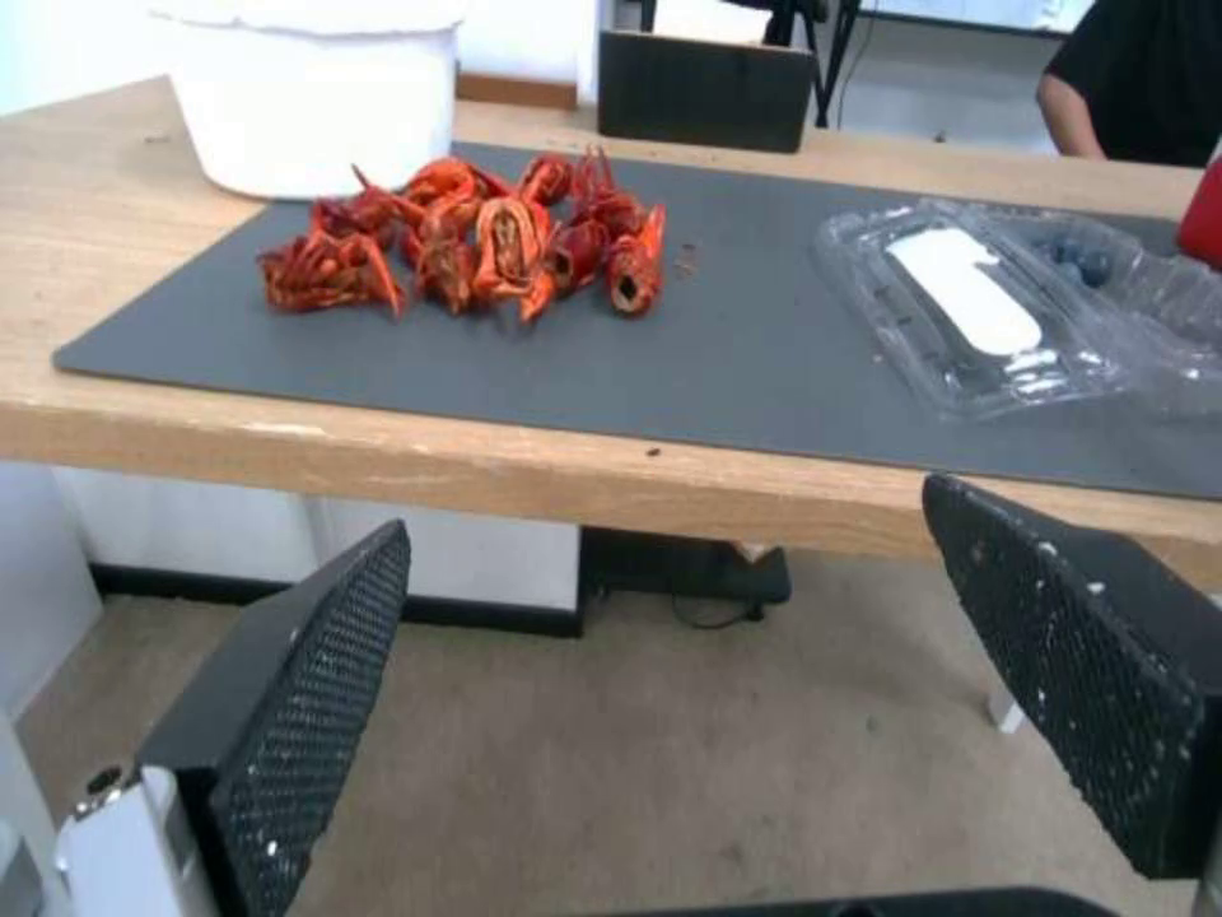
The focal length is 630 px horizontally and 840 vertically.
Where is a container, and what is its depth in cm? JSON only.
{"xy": [303, 91], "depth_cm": 39.5}
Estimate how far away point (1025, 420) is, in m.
0.299
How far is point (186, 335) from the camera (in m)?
0.289
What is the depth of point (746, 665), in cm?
125.5
